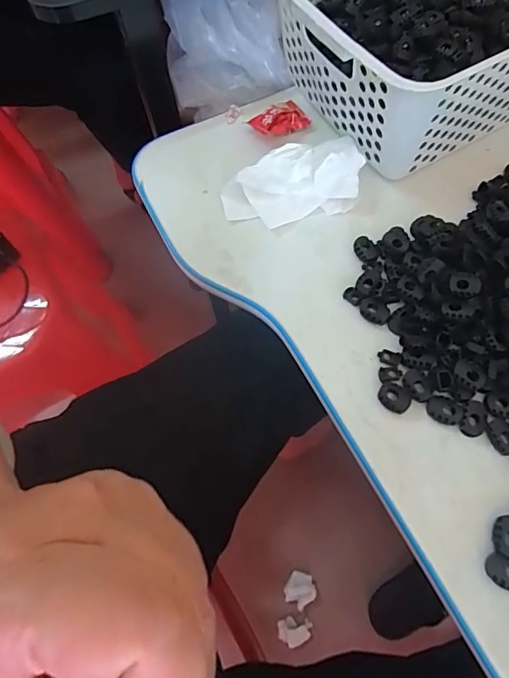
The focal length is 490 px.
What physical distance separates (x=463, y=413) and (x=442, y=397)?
0.016 meters

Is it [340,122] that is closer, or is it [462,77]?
[462,77]

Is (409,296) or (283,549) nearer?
(409,296)

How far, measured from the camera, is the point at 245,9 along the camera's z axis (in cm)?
43.7

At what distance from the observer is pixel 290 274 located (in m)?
0.374

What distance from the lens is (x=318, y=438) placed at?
0.897 metres

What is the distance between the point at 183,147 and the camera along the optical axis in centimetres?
43.6

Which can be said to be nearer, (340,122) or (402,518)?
(402,518)

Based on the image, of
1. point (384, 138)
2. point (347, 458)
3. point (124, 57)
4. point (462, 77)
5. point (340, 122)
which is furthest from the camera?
point (347, 458)

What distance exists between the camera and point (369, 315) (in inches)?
13.73

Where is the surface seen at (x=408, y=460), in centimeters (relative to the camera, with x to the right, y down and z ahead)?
(9.8, 7.4, 31.5)

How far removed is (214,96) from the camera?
485mm

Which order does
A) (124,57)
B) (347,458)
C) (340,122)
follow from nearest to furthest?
(340,122)
(124,57)
(347,458)

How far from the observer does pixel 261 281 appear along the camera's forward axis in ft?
1.226

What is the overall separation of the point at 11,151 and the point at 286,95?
1.861 ft

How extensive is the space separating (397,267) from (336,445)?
22.71 inches

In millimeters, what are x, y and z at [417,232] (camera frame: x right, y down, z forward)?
(127, -83, 364)

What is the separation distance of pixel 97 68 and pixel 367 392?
69.5 cm

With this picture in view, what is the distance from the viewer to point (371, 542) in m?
0.896

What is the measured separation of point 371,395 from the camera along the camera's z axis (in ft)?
1.085

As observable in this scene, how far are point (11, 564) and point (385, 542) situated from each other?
865 millimetres

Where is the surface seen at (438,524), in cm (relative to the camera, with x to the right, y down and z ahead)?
(11.0, 10.7, 29.9)

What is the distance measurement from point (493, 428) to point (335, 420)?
0.329ft
